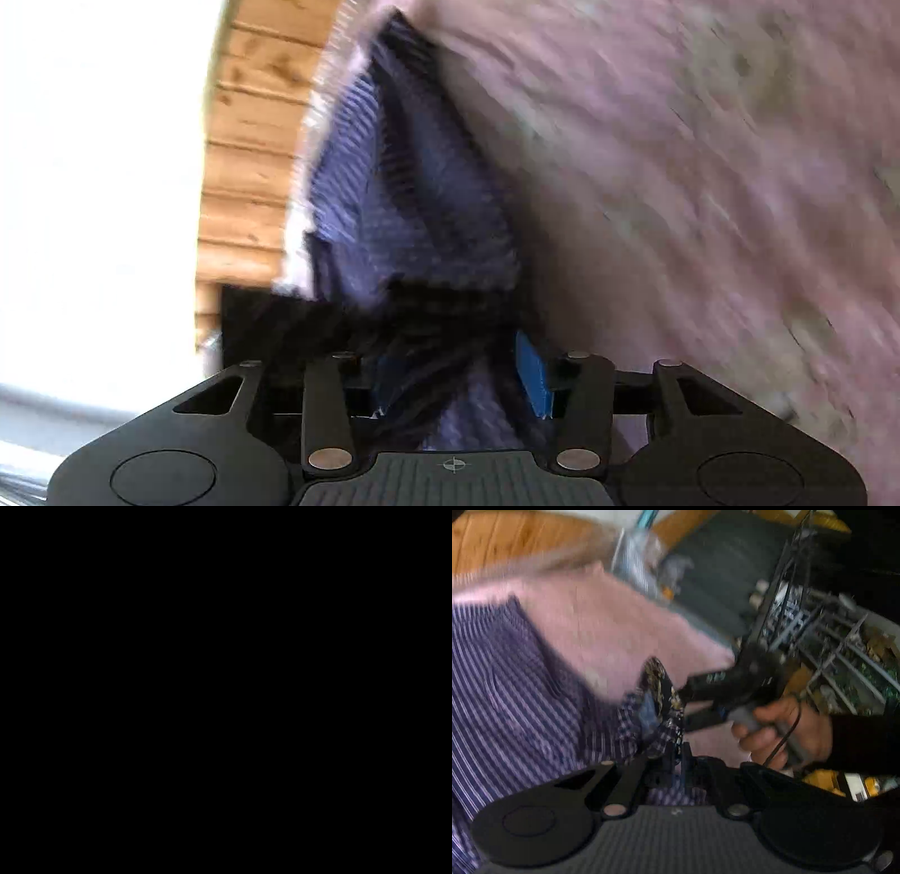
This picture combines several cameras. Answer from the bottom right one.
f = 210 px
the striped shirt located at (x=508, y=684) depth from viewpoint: 210 millimetres
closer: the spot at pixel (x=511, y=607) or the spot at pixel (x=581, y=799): the spot at pixel (x=581, y=799)
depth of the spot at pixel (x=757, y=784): 72 millimetres
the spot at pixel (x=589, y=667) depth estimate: 320 millimetres
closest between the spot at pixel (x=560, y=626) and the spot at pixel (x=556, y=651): the spot at pixel (x=556, y=651)
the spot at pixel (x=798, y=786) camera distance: 65 millimetres
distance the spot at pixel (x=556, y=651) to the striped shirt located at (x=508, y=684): 111 millimetres
